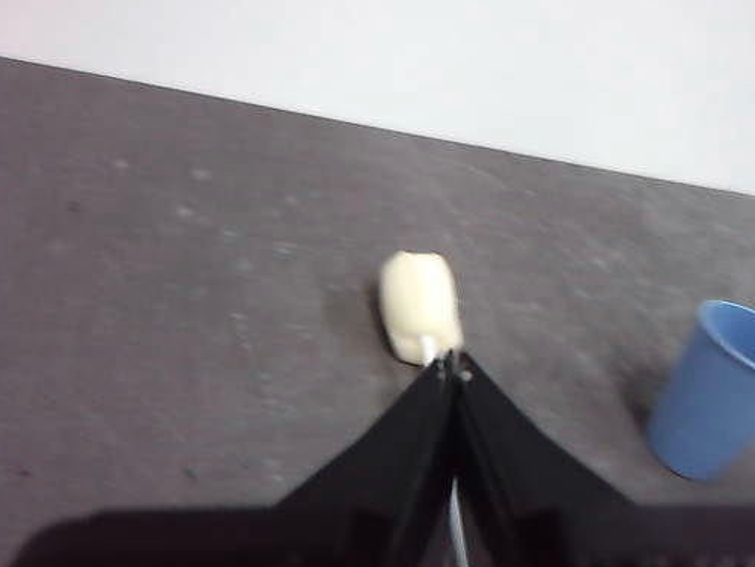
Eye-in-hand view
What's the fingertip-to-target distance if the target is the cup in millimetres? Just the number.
343
